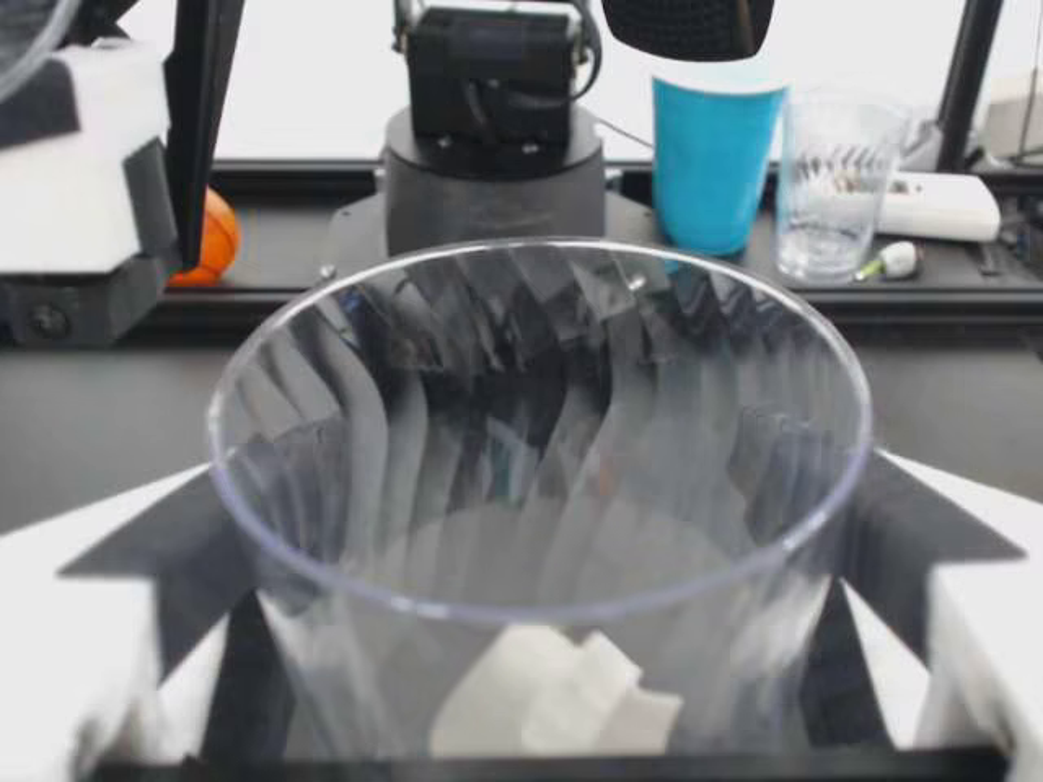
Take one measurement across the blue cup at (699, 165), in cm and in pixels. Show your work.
Actual span ≈ 6.7 cm
Endpoints: (656, 164), (767, 168)
Span in pixels = sqrt((767 - 656)^2 + (168 - 164)^2) = 111 px
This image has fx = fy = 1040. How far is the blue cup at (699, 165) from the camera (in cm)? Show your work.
Depth = focal length * actual span / span in pixels = 1040 * 6.7 / 111 = 62.8 cm
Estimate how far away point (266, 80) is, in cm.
76.7
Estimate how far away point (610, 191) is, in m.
0.691
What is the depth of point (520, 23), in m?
0.513
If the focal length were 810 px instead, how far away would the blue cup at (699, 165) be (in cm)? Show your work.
Depth = focal length * actual span / span in pixels = 810 * 6.7 / 111 = 48.9 cm
